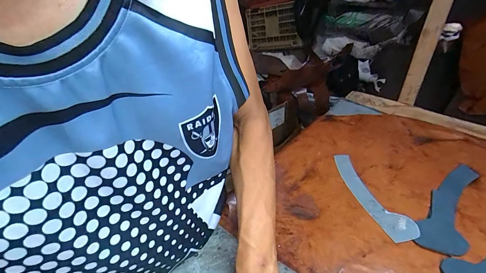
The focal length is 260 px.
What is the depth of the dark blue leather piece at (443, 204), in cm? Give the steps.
Endpoints: (462, 164), (449, 255)
Real size ~ 15.8 cm
Size in pixels = sqrt((462 - 449)**2 + (255 - 164)**2) = 92 px
Distance = focal length * real size / size in pixels = 260 * 15.8 / 92 = 44.7 cm
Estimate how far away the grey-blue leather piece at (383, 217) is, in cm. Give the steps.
Endpoints: (334, 155), (412, 240)
Real size ~ 21.1 cm
Size in pixels = sqrt((412 - 334)**2 + (240 - 155)**2) = 115 px
Distance = focal length * real size / size in pixels = 260 * 21.1 / 115 = 47.7 cm
